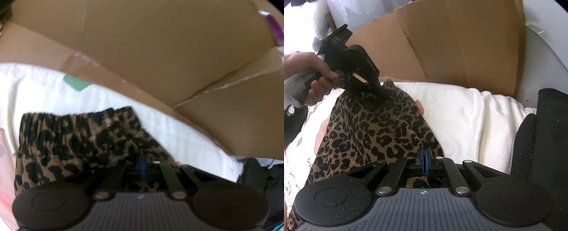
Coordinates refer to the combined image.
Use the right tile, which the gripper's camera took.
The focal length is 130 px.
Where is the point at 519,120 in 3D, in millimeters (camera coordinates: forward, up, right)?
(170, -2, 152)

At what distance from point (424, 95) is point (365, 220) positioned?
26.2cm

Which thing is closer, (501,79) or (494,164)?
(494,164)

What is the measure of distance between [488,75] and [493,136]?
124 mm

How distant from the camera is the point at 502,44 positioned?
0.15m

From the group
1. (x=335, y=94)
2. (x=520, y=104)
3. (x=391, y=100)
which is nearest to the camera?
(x=520, y=104)

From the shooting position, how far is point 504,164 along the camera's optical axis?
0.14 metres

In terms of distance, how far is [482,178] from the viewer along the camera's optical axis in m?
0.06

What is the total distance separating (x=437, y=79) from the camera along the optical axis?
0.31 meters

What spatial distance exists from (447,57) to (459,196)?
25.6 cm

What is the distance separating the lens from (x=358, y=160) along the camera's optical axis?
19.1 cm

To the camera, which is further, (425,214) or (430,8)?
(430,8)

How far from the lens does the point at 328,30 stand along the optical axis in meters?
0.44

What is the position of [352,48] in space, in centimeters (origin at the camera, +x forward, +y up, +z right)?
(15.8, 10.9, -10.9)

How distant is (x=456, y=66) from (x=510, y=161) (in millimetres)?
206

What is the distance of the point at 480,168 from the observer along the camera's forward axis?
0.07 meters

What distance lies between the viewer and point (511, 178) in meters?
0.06
